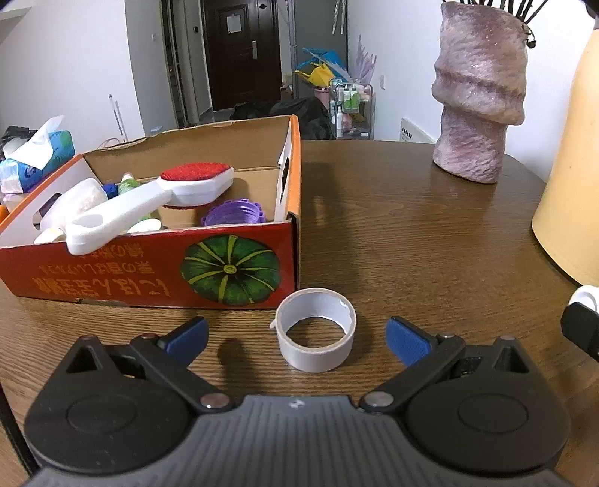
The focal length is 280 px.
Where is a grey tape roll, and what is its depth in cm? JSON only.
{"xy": [318, 356], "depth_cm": 13.1}
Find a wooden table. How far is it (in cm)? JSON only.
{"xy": [412, 244], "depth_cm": 22.5}
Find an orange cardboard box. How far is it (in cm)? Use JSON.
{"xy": [112, 277], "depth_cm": 15.6}
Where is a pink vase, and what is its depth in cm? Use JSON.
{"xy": [479, 112], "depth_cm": 24.8}
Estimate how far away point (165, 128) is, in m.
2.62
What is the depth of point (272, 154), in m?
0.33
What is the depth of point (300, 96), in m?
2.50
